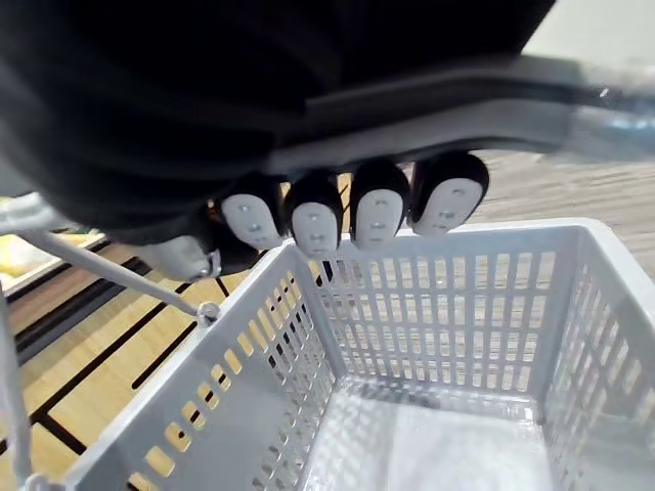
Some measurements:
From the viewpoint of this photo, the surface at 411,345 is 32.3 centimetres away.
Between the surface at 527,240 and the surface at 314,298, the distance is 19.6 centimetres.
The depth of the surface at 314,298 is 32.9 centimetres.
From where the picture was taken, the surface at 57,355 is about 54.7 centimetres away.
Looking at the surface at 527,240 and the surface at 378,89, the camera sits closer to the surface at 378,89.
